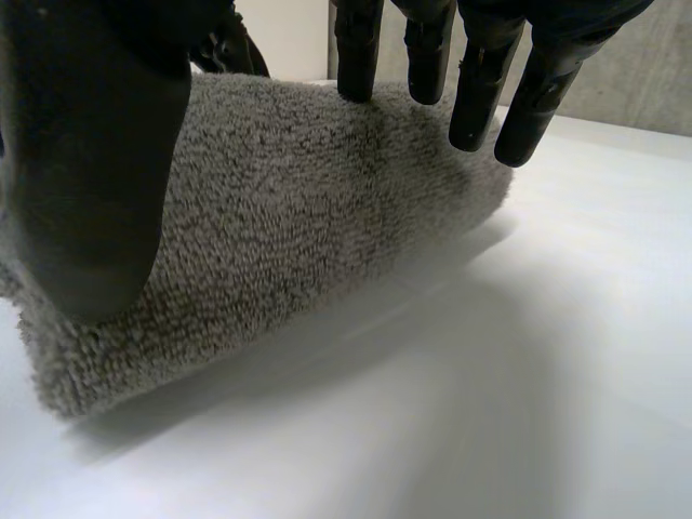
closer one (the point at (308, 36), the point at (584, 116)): The point at (584, 116)
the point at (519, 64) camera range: 0.635 m
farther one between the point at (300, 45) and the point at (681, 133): The point at (300, 45)
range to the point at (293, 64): 0.811 m
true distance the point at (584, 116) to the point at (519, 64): 0.124 m
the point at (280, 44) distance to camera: 0.774 m
